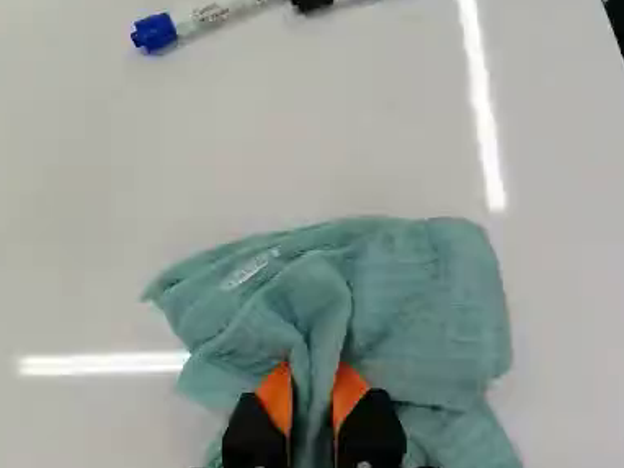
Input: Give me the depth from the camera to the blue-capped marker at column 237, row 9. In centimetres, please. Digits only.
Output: 31.1
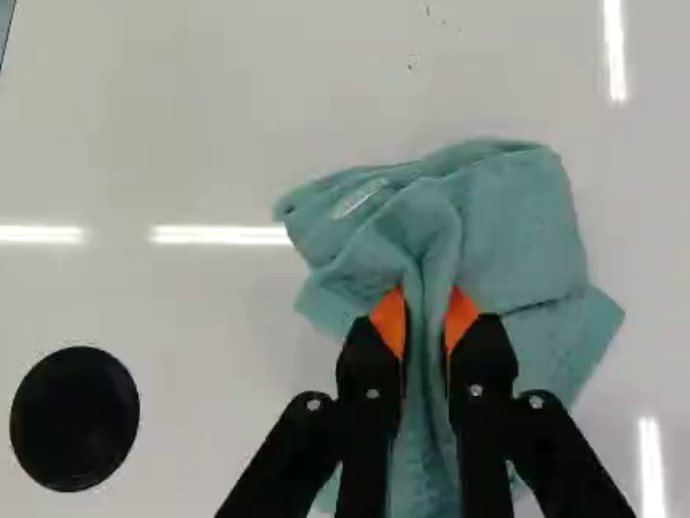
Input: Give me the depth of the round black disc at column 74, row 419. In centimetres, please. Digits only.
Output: 29.3
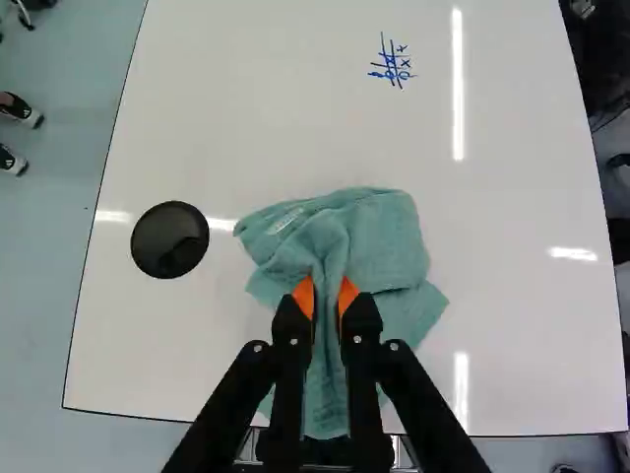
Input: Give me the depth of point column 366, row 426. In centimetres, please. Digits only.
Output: 8.8
